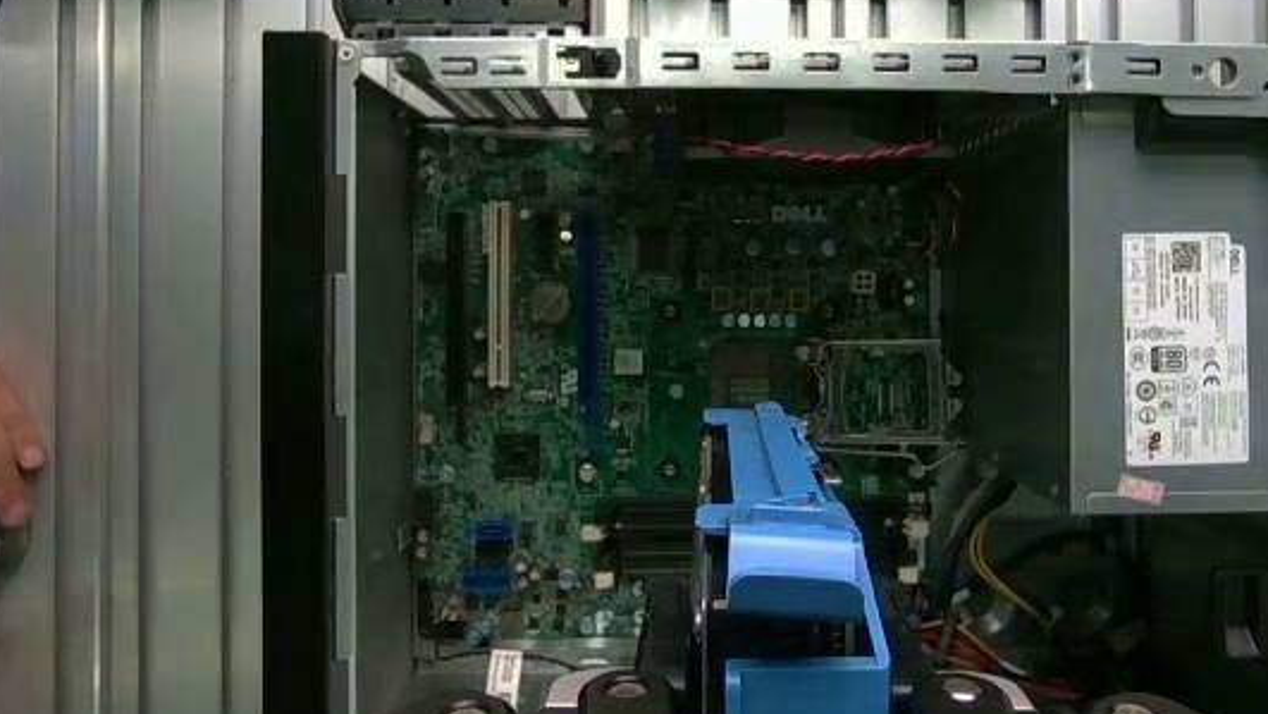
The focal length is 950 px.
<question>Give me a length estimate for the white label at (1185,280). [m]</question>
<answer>It's about 0.077 m long.</answer>
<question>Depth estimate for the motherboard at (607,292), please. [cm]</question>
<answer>Somewhere near 44.7 cm.</answer>
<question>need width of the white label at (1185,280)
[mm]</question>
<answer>41 mm</answer>
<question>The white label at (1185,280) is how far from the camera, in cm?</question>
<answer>Approximately 31.4 cm.</answer>
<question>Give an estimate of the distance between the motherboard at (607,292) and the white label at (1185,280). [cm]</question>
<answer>~24.6 cm</answer>
